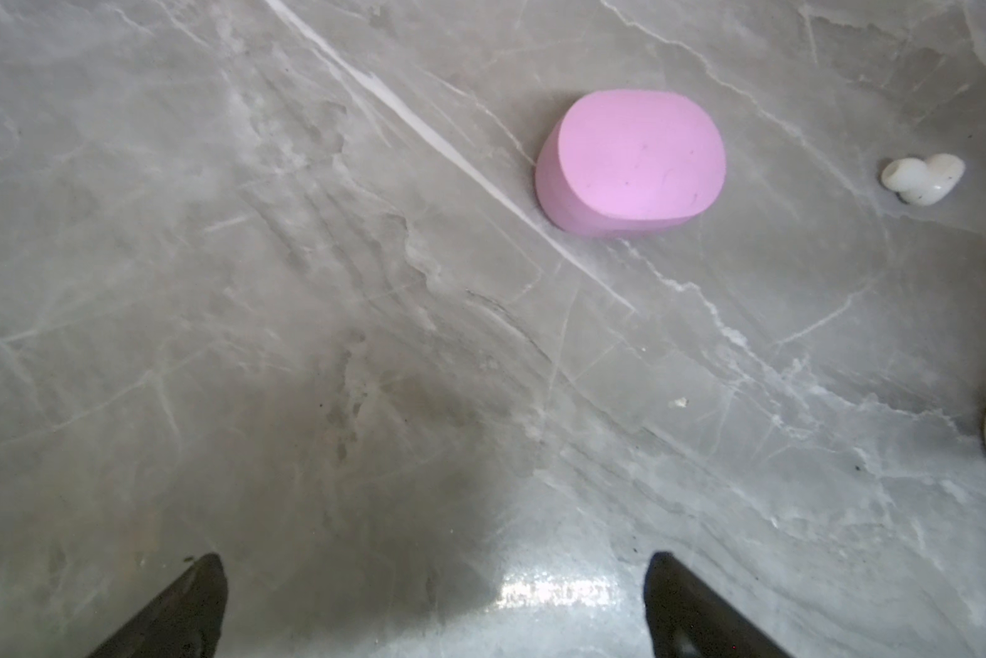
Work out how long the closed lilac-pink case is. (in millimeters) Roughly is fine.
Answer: 62
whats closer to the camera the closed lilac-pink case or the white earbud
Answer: closed lilac-pink case
